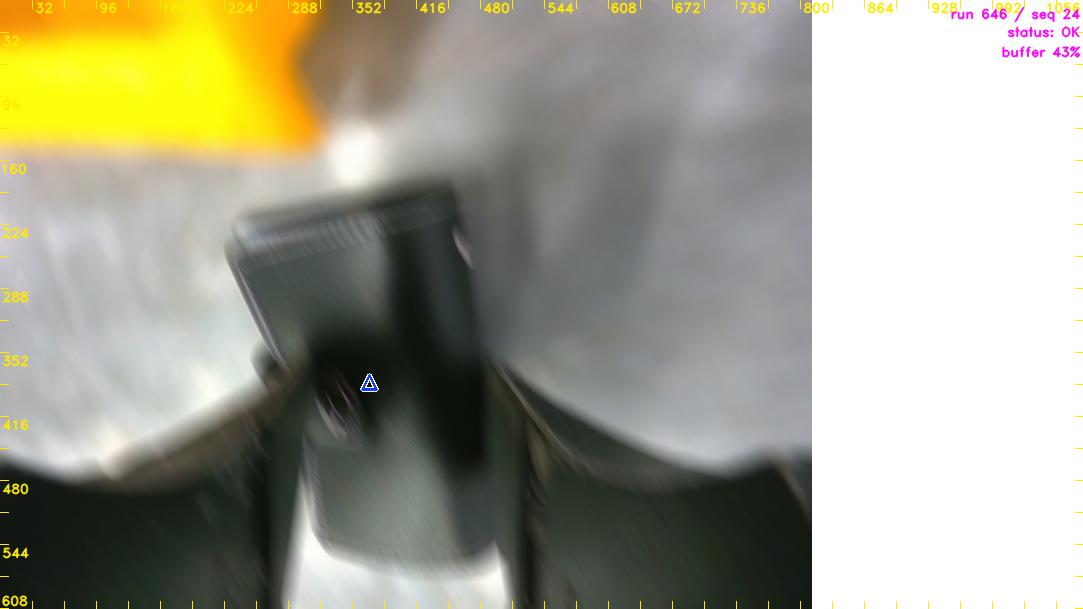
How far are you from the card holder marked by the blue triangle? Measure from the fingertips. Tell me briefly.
Close to 0.5 inches.
